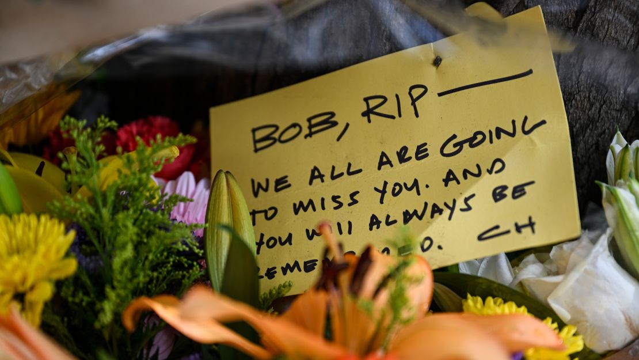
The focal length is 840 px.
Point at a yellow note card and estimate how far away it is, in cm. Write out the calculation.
Pixel: (407, 152)
Edge pixels: (213, 168), (565, 127)
Apparent size = √((565 − 213)² + (168 − 127)²) = 354 px
Actual size ≈ 20.9 cm
Distance from the camera = focal length × actual size ÷ apparent size = 840 × 20.9 ÷ 354 = 49.6 cm
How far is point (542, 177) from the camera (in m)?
0.463
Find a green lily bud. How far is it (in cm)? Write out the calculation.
Pixel: (228, 216)
Edge pixels: (218, 290), (231, 174)
Apparent size = √((231 − 218)² + (290 − 174)²) = 117 px
Actual size ≈ 6.0 cm
Distance from the camera = focal length × actual size ÷ apparent size = 840 × 6.0 ÷ 117 = 43.1 cm
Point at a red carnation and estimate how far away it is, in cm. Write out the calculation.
Pixel: (150, 134)
Edge pixels: (127, 124), (190, 163)
Apparent size = √((190 − 127)² + (163 − 124)²) = 74 px
Actual size ≈ 5.3 cm
Distance from the camera = focal length × actual size ÷ apparent size = 840 × 5.3 ÷ 74 = 60.2 cm
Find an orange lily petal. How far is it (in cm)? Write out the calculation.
Pixel: (516, 330)
Edge pixels: (442, 314), (562, 343)
Apparent size = √((562 − 442)² + (343 − 314)²) = 123 px
Actual size ≈ 5.3 cm
Distance from the camera = focal length × actual size ÷ apparent size = 840 × 5.3 ÷ 123 = 36.2 cm
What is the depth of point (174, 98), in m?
0.676
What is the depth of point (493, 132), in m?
0.483
